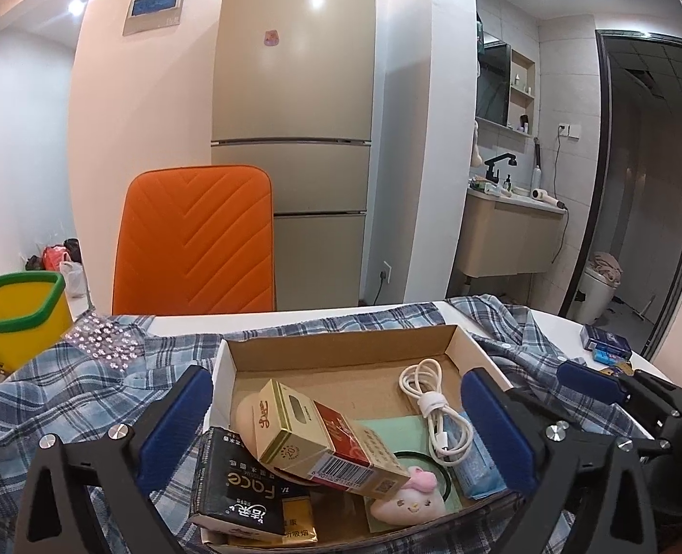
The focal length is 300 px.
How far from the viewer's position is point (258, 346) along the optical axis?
0.846 ft

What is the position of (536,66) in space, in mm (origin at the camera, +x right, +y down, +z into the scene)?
(1380, -1484, 1343)

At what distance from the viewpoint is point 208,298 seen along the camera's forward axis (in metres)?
0.53

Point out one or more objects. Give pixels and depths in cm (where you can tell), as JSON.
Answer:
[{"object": "small cream plush toy", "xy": [408, 504], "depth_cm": 13.5}, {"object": "shallow cardboard box", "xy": [341, 350], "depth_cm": 27.9}, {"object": "orange chair", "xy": [196, 240], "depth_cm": 51.1}, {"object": "black packet", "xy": [239, 485], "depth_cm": 12.1}, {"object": "beige fridge", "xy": [296, 96], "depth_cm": 79.1}, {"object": "yellow bin", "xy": [22, 318]}]

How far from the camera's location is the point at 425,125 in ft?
3.36

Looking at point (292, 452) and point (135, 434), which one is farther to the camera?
point (292, 452)

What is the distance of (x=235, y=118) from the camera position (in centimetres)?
77.2

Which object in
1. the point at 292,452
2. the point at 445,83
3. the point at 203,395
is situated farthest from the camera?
the point at 445,83

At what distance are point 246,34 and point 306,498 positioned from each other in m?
1.06

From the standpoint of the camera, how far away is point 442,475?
17.3cm

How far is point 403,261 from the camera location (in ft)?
4.28

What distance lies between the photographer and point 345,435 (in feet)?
0.49

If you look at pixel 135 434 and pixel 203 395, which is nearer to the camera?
pixel 135 434

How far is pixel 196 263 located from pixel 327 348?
0.37m

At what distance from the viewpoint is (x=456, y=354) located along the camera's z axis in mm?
294

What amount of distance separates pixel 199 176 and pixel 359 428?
0.51m

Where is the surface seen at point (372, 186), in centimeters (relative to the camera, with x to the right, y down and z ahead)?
(16.8, -47.8, 152.3)

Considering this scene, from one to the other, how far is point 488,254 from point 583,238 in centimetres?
80.2
